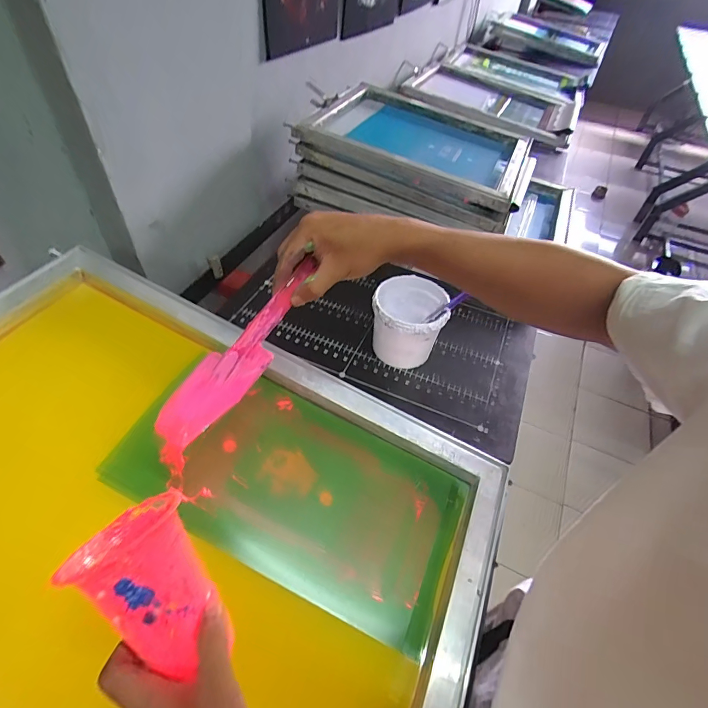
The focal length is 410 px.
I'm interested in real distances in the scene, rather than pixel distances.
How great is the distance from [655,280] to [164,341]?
55.2 centimetres

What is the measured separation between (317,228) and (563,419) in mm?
1487

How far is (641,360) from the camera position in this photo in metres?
0.331

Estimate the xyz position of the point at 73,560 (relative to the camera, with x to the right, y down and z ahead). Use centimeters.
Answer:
(-20.2, 14.9, 29.3)

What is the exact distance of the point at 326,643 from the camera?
393 millimetres

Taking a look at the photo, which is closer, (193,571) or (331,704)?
(193,571)

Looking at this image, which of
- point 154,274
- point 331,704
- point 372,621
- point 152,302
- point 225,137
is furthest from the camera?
point 225,137

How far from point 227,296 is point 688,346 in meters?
0.821

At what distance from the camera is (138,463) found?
44.5 centimetres

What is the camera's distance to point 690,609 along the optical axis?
0.240 meters

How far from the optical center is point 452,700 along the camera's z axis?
0.361 meters

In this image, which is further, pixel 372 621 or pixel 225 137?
pixel 225 137

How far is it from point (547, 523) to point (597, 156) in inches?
82.55

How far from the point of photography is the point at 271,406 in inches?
20.50

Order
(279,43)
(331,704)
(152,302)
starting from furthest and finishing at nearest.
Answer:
(279,43) → (152,302) → (331,704)

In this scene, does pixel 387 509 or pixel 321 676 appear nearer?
pixel 321 676

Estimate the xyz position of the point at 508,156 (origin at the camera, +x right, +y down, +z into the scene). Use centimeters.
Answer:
(38.3, -49.2, 101.3)

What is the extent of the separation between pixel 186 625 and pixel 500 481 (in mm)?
366

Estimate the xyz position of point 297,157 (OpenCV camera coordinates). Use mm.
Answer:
(-135, -471, 979)

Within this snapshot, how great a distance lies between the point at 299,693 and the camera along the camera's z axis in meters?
0.373

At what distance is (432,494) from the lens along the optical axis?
495mm

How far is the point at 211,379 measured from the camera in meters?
0.394

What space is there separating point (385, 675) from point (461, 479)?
0.221 metres
